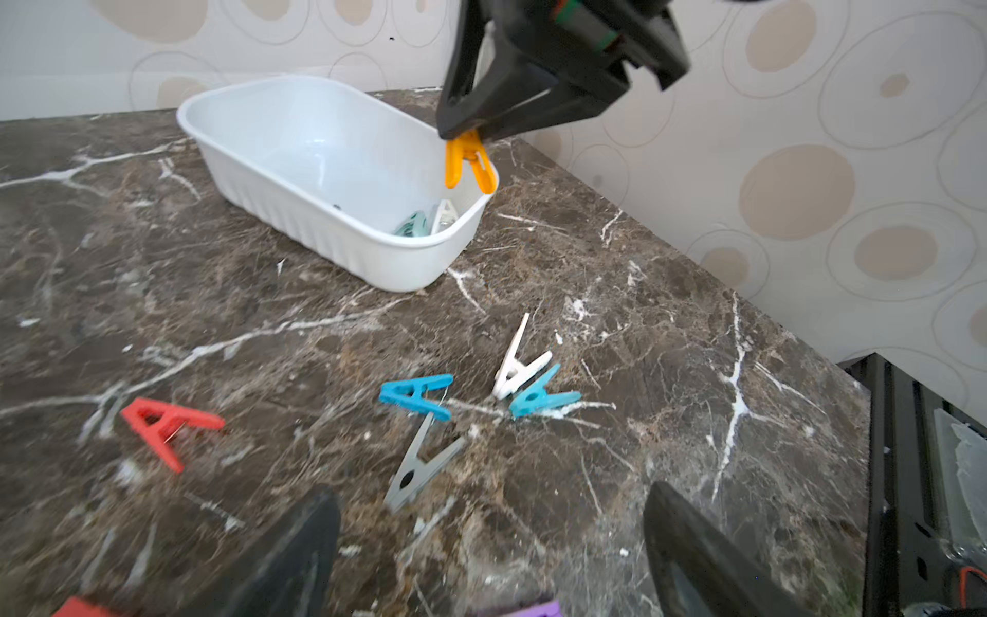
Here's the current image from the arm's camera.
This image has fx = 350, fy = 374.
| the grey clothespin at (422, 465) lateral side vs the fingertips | left |
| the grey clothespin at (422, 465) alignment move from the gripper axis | 3.9 cm left, 8.0 cm down |
